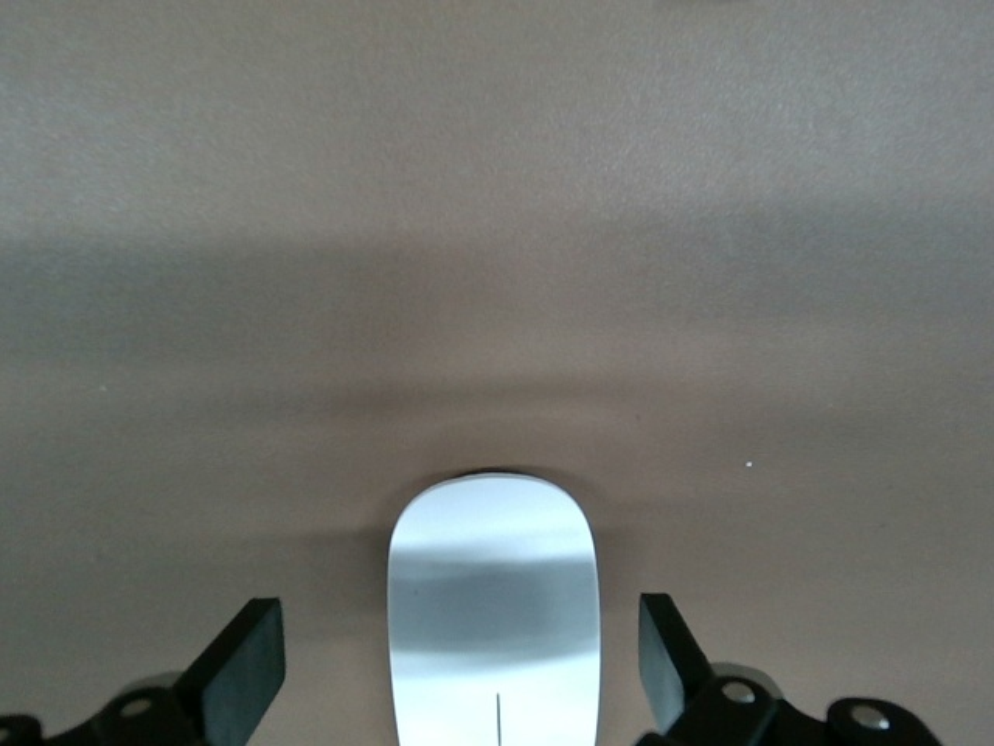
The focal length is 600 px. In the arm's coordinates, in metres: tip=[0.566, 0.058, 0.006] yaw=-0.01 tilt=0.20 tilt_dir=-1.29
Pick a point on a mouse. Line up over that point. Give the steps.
Mouse: at (491, 566)
Going straight down, the gripper lands at: (464, 607)
Error right in the image ≈ 0.008 m
Error up in the image ≈ 0.011 m
Image right, in the arm's axes = (cos(yaw), sin(yaw)) = (cos(-0.01), sin(-0.01)) = (1.000, -0.010)
Image up, in the arm's axes = (-sin(yaw), cos(yaw)) = (0.010, 1.000)
Move = error right × image right + error up × image up = 0.008 × (1.000, -0.010) + 0.011 × (0.010, 1.000) = (0.008, 0.011) m
New position = tip + move = (0.566, 0.058) + (0.008, 0.011) = (0.574, 0.069) m
Distance to move = √(0.008² + 0.011²) = 0.014 m
Lined up to begin with (within 0.02 m)? 0.014 < 0.02, so yes
